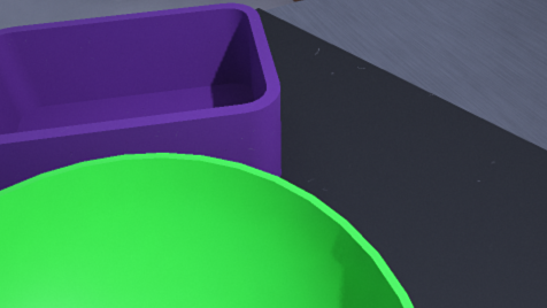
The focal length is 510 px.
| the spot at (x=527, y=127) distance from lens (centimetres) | 32.3 |
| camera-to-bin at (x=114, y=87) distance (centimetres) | 34.2 |
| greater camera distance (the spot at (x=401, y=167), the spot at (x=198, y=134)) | spot at (x=401, y=167) |
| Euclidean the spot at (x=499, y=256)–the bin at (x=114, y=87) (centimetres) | 25.2 |
